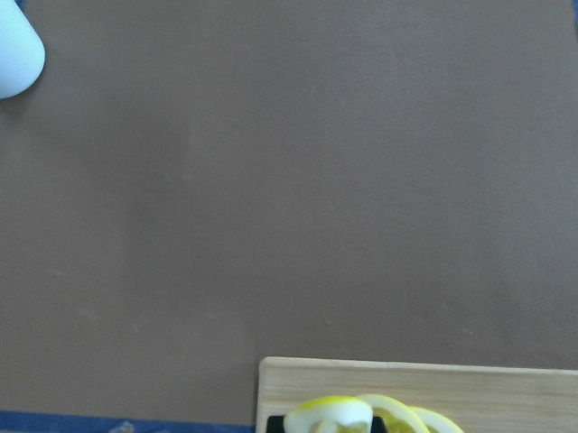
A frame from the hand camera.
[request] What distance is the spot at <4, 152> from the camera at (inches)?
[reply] roughly 10.9 inches
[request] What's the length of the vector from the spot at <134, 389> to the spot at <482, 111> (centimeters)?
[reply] roughly 26.4 centimeters
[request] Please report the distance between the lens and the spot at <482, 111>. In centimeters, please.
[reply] roughly 26.2 centimeters
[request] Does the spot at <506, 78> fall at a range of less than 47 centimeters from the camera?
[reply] yes
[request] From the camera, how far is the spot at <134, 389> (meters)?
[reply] roughly 0.230 meters
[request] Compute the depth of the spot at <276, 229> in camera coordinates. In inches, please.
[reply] roughly 9.8 inches
